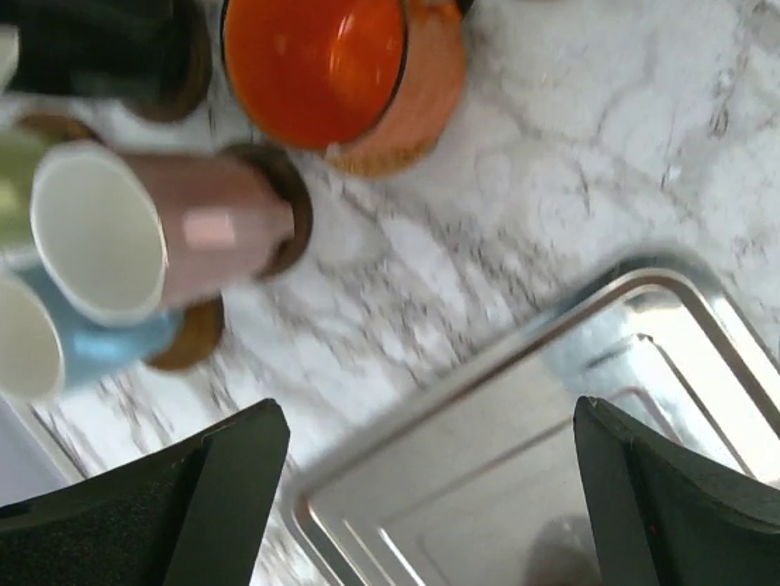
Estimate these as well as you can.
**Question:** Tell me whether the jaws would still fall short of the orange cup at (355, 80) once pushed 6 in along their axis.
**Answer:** Yes.

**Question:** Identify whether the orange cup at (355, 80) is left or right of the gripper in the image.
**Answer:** Left.

